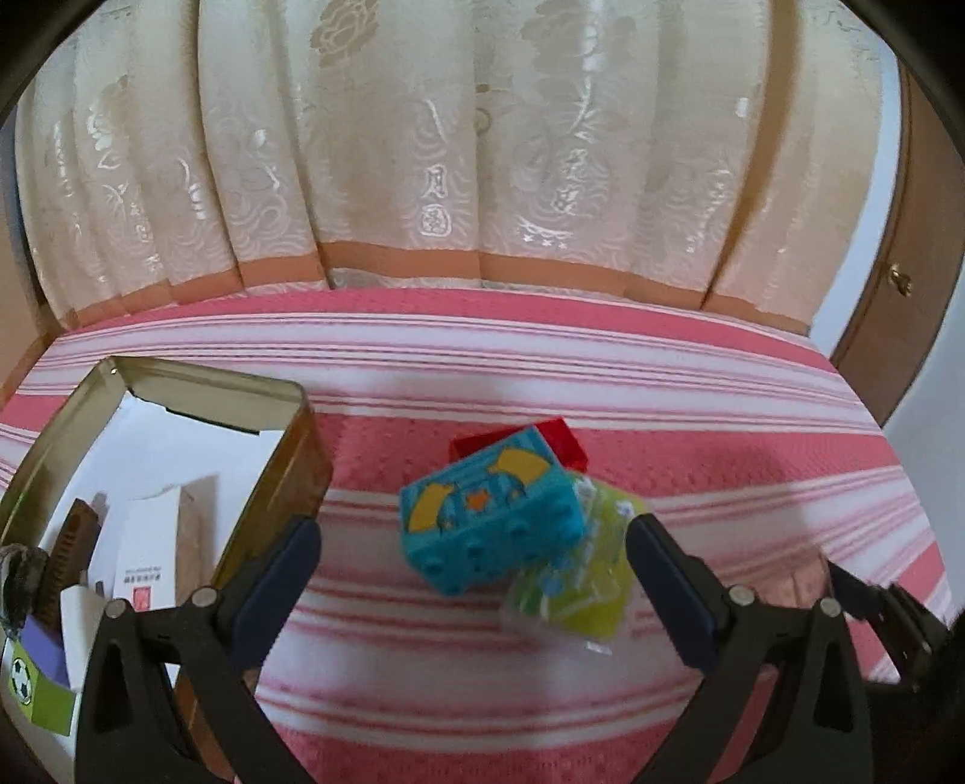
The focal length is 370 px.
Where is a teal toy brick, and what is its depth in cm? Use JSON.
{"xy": [500, 510], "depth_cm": 11.9}
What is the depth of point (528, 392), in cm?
23.9
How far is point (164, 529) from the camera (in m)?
0.113
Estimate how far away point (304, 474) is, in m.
0.148
